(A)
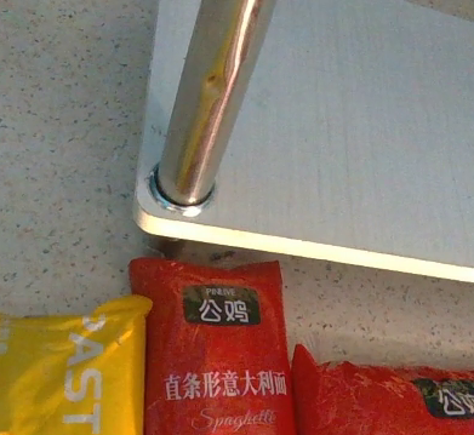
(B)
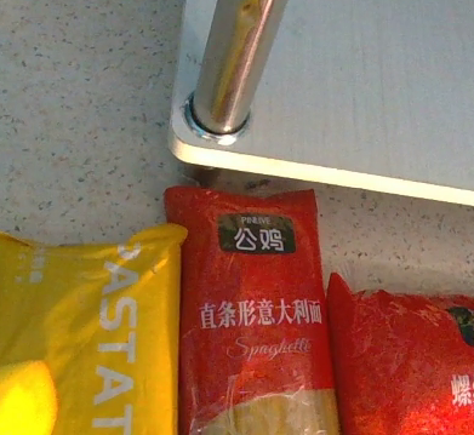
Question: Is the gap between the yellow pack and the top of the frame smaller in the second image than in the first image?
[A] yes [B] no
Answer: A

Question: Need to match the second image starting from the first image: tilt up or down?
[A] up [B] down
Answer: B

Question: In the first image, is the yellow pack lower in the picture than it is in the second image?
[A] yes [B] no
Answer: A

